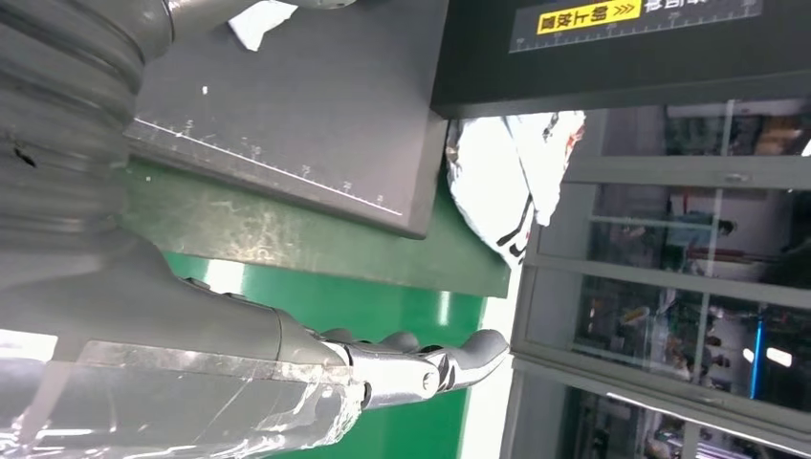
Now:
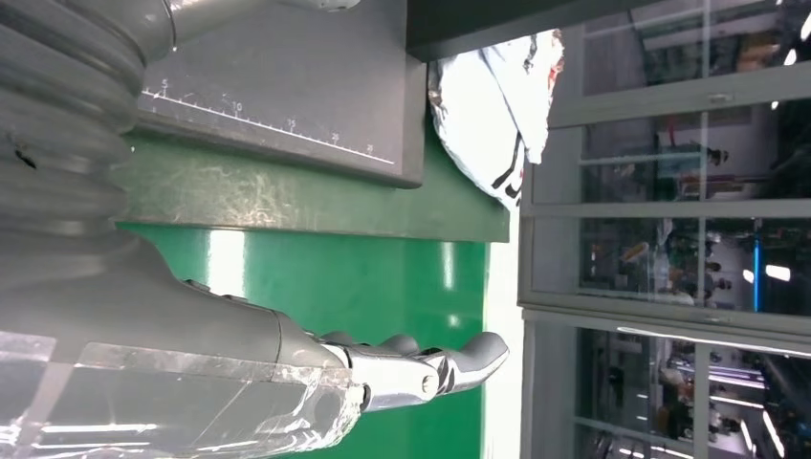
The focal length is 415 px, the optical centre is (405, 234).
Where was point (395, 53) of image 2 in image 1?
[418, 108]
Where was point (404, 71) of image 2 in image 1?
[424, 126]
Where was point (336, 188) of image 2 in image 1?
[340, 232]
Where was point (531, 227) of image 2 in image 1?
[533, 275]
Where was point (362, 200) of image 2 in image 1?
[365, 245]
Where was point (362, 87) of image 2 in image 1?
[381, 139]
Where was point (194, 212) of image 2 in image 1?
[197, 244]
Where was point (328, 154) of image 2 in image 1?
[338, 201]
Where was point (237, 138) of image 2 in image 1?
[251, 180]
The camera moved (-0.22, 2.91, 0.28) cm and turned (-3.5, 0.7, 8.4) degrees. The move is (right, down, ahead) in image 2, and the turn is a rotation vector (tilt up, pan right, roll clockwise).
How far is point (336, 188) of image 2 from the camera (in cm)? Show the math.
Match in image 1: (340, 232)
Lens distortion: small
Without the rotation = (340, 232) rotated by (3.5, -0.7, -8.4) degrees = (333, 217)
Disparity in y = 217 − 188 = 29 px
Pixels from centre = 217 − 234 = -17 px
Depth = (focal length × move down − pixels from centre × move ahead) / disparity = (415 × 2.91 − (-17) × 0.28) / 29 = (1207.65 − (-4.76)) / 29 = 1212.41 / 29 = 41.8 cm
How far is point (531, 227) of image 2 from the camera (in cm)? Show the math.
Match in image 1: (533, 275)
Lens distortion: small
Without the rotation = (533, 275) rotated by (3.5, -0.7, -8.4) degrees = (530, 231)
Disparity in y = 231 − 227 = 4 px, too small to triangulate
Depth by eye ≈ 232.0 cm
